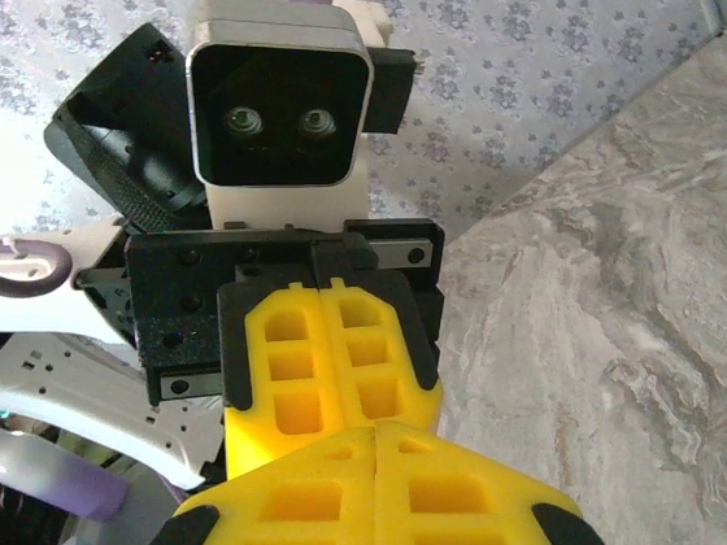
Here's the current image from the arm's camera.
> Looking at this photo, what's the depth of the point at (584,229)?
That's 55.5cm.
> Work out which of the point at (700,16) and the point at (120,441) is closer to the camera.
The point at (120,441) sits closer.
> In this picture, how far from the camera is the point at (201,496)?
Looks like 6.8cm.
> need distance the point at (105,483) to the point at (120,441)
roughly 38.6cm
> What is the depth value of the point at (105,483)?
Looks like 73.2cm.
> Check whether the distance from the camera to the point at (448,55) is below 30cm. Return a boolean.
False
> What distance separates the point at (567,91) from the camera?
I'd say 67.2cm.
